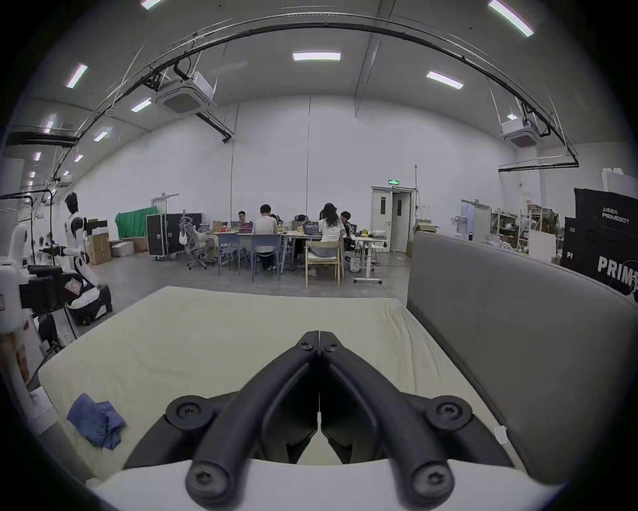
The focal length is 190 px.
camera to pixel column 439, row 225 distance pls
Measure in feet.
19.3
Measure how far pixel column 290, row 141 and pixel column 436, row 148 are from each other. Measure in feet.
17.1
What's the distance between pixel column 409, row 191 and pixel column 439, row 225 in feet?
5.5
Pixel column 174, row 349 is how far from pixel column 287, row 189 in feet?
18.4
What's the distance from my viewpoint to pixel column 174, row 349 in feet?
2.1
Depth reading at pixel column 287, row 189 in feet?
18.5
What's the camera's distance to pixel column 436, row 148 in feet?
17.5
Quick one: depth of pixel column 409, row 191 in feet?
18.7
